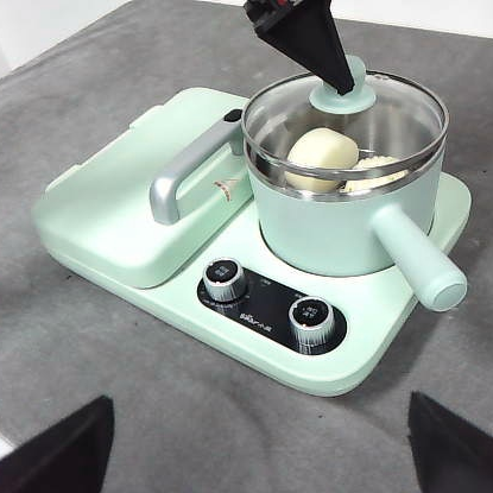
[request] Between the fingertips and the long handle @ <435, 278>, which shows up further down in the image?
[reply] the fingertips
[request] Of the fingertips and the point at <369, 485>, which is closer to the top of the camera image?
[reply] the fingertips
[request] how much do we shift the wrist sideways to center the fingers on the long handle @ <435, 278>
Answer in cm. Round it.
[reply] 11 cm right
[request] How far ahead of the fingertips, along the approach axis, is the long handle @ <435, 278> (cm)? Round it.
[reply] 21 cm
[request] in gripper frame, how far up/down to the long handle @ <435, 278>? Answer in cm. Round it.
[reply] 5 cm down
